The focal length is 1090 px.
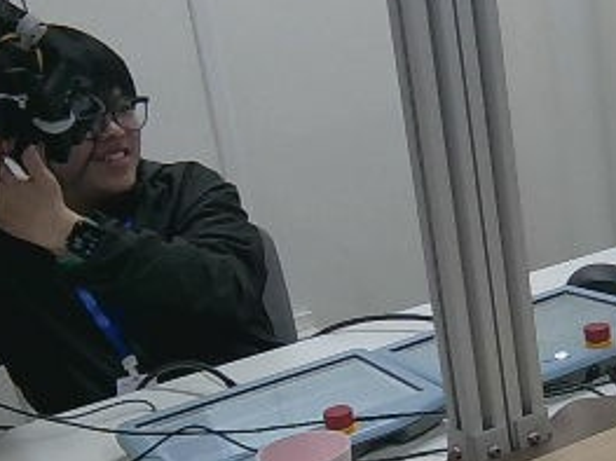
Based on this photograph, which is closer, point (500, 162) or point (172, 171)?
point (500, 162)

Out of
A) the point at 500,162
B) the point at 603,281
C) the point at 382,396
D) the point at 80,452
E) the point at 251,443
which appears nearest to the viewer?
the point at 500,162

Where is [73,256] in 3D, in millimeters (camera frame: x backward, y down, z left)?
(-1328, 32, 278)

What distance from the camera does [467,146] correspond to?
67.7cm

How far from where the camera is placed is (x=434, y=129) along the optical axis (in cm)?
67.2

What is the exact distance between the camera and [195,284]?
4.691 feet

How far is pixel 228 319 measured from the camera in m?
1.49

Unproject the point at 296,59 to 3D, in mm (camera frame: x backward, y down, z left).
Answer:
(-2772, -419, 26)

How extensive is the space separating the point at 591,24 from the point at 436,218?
88.35 inches

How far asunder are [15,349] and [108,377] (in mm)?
132

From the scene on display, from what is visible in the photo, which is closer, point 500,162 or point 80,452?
point 500,162

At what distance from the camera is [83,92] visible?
1.28 metres

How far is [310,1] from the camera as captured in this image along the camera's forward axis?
2.78 metres

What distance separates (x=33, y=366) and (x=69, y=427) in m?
0.30

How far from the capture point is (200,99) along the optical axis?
268.5cm

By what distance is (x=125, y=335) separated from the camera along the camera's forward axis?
1.54 metres

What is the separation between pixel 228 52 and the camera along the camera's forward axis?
2697 mm

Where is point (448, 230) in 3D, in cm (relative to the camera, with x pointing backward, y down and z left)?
(-68.1, 0.0, -8.8)

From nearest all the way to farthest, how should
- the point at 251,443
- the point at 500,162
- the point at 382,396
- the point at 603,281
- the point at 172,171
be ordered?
1. the point at 500,162
2. the point at 251,443
3. the point at 382,396
4. the point at 603,281
5. the point at 172,171

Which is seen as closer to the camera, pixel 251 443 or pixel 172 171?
pixel 251 443

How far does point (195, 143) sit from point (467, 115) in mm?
2050

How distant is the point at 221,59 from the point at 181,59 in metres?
0.10

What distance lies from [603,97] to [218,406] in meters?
1.92
